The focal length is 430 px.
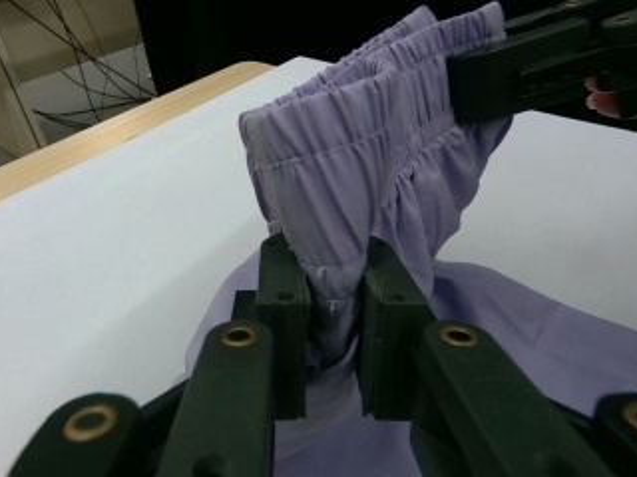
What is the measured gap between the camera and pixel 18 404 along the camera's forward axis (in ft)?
0.66

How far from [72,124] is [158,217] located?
185.5 centimetres

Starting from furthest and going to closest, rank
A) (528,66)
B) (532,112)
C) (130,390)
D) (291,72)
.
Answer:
(291,72), (532,112), (130,390), (528,66)

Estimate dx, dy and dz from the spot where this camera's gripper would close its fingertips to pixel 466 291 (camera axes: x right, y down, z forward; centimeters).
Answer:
(8.2, 2.2, 13.5)

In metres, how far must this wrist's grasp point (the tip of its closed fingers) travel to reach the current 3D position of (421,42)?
0.08

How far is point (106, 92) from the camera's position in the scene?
179.2cm

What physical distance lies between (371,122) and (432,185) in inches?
2.24

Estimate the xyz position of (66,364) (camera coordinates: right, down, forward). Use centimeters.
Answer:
(-13.4, 6.7, 21.8)

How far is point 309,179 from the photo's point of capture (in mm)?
84

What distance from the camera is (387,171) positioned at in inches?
3.78

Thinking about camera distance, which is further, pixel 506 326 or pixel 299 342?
pixel 506 326

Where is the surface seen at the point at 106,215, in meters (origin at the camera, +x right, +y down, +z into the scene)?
(-0.160, -0.017, 0.314)

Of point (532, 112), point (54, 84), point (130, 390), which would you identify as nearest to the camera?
point (130, 390)

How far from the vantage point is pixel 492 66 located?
140 millimetres

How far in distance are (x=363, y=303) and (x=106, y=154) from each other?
1.203 ft

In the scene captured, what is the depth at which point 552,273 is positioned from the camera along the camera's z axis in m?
0.28

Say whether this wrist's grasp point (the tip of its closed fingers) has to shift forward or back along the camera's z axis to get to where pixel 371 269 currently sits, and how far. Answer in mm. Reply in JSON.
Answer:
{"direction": "back", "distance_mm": 23}

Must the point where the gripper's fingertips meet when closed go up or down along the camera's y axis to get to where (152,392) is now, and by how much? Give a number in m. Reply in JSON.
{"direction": "down", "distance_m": 0.069}

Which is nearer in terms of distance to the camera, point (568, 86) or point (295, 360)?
point (295, 360)

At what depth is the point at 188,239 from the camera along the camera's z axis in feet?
0.97

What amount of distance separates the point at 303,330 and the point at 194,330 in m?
0.18

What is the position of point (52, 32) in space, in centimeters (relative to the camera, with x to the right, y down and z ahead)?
(-88.8, -69.0, 137.0)

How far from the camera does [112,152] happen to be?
0.38 m

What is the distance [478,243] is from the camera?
300 mm

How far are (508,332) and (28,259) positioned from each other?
0.30 metres

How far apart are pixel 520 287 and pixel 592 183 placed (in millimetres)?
153

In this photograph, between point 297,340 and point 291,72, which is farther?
point 291,72
